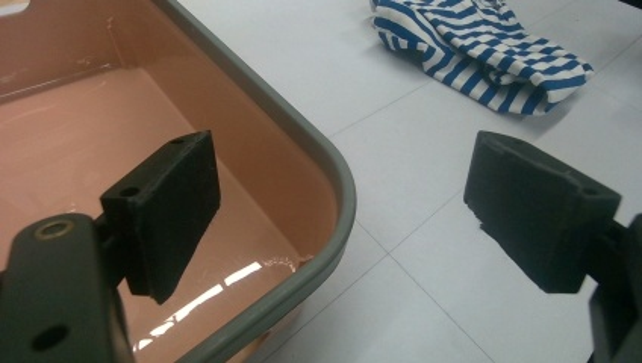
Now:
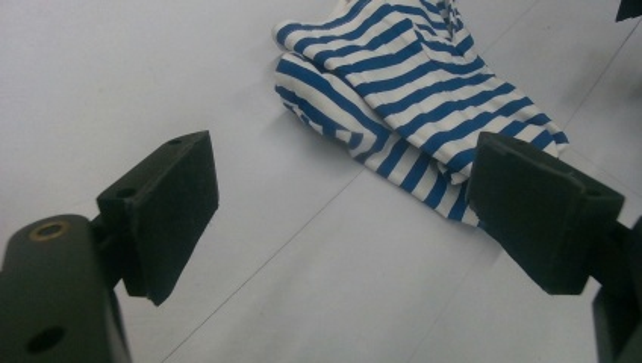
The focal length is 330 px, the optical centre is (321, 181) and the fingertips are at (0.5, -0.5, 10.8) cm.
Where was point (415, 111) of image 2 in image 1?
[473, 39]
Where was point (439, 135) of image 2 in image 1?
[492, 49]
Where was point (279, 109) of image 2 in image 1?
[373, 42]
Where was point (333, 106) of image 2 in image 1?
[417, 27]
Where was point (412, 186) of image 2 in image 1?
[469, 89]
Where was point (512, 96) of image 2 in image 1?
[547, 45]
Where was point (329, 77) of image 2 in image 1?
[413, 10]
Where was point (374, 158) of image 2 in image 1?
[441, 71]
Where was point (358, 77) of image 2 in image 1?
[432, 15]
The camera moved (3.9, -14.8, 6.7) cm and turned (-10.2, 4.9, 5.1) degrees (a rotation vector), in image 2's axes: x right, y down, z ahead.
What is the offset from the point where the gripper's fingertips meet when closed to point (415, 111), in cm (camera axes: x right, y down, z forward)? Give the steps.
In image 1: (473, 39)
Lens distortion: small
With the camera's turn undone = (473, 39) rotated by (10.2, -4.9, -5.1) degrees = (437, -44)
Disparity in y = -44 − 111 = -155 px
Pixels from centre = -44 − 181 = -225 px
Depth = (focal length × move down − pixels from centre × move ahead) ÷ disparity = (330 × (-14.8) − (-225) × 6.7) ÷ (-155) = (-4884 − (-1507.5)) ÷ (-155) = -3376.5 ÷ (-155) = 21.8 cm
Right of the camera = (x − centre x) × depth ÷ focal length = (415 − 321) × 21.8 ÷ 330 = 6.2 cm
Down from the camera = (y − centre y) × depth ÷ focal length = (111 − 181) × 21.8 ÷ 330 = -4.6 cm
Offset = (right, down, depth) − fingertips = (6.2, -4.6, 21.8) − (0.5, -0.5, 10.8) = (5.7, -4.1, 11.0) cm
If I closed now, would that point be between the fingertips? no
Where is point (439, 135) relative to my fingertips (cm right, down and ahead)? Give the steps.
In image 1: (492, 49)
Lens distortion: small
With the camera's turn undone = (492, 49) rotated by (10.2, -4.9, -5.1) degrees = (456, -33)
Disparity in y = -33 − 135 = -168 px
Pixels from centre = -33 − 181 = -214 px
Depth = (focal length × move down − pixels from centre × move ahead) ÷ disparity = (330 × (-14.8) − (-214) × 6.7) ÷ (-168) = (-4884 − (-1433.8)) ÷ (-168) = -3450.2 ÷ (-168) = 20.5 cm
Right of the camera = (x − centre x) × depth ÷ focal length = (439 − 321) × 20.5 ÷ 330 = 7.3 cm
Down from the camera = (y − centre y) × depth ÷ focal length = (135 − 181) × 20.5 ÷ 330 = -2.9 cm
Offset = (right, down, depth) − fingertips = (7.3, -2.9, 20.5) − (0.5, -0.5, 10.8) = (6.8, -2.4, 9.7) cm
If I closed now, would that point be between the fingertips? no
